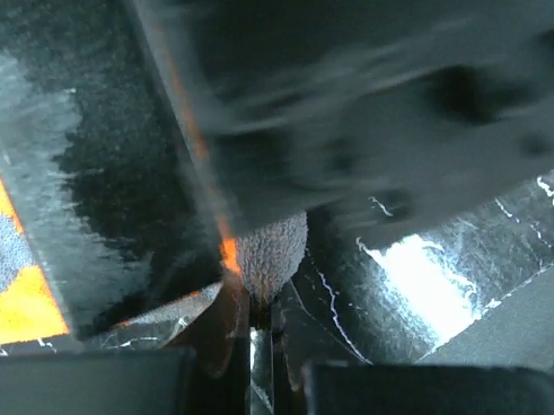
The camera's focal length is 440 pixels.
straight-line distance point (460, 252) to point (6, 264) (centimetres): 17
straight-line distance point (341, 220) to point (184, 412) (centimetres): 12
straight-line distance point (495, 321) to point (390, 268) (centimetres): 4
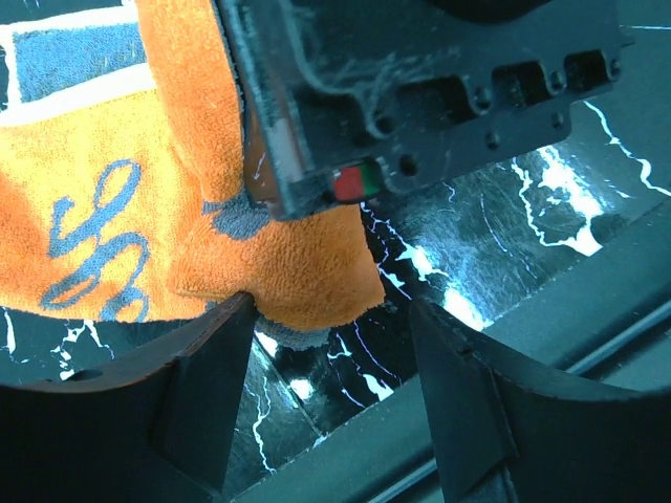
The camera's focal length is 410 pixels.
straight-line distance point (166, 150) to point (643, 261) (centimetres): 21
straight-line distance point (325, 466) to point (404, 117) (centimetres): 17
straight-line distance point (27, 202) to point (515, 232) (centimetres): 21
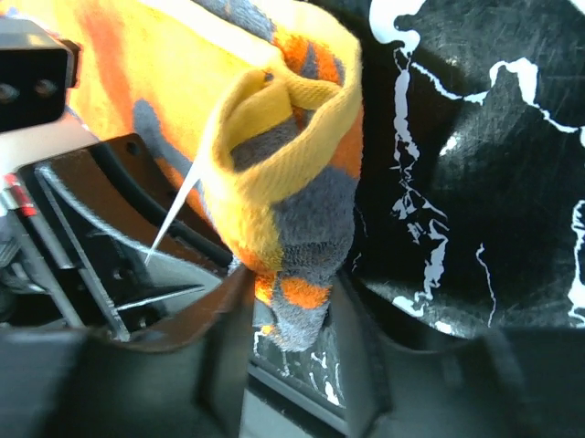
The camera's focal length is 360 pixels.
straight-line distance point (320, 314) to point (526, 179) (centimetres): 9
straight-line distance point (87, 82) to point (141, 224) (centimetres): 14
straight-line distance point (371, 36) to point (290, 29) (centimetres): 3
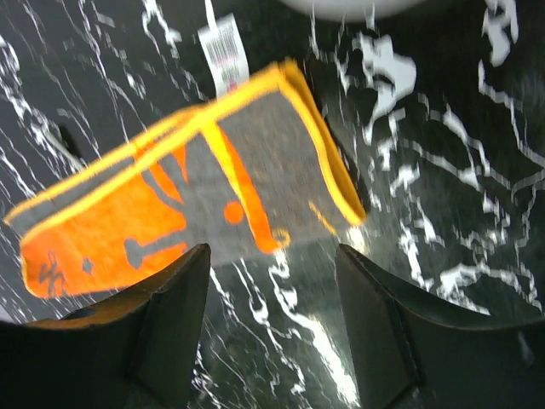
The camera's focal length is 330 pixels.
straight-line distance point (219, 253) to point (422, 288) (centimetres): 16
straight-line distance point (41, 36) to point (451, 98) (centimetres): 33
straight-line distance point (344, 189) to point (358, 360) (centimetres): 12
